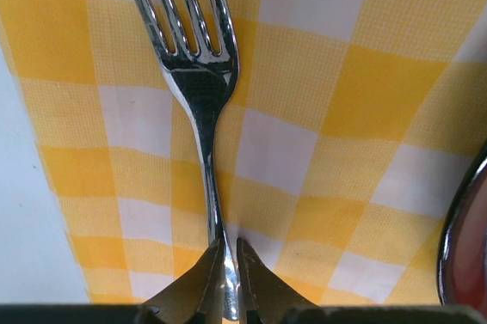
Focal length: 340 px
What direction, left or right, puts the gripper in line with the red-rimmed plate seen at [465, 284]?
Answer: right
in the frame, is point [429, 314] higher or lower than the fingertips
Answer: lower
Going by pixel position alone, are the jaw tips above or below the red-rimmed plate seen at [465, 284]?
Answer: above
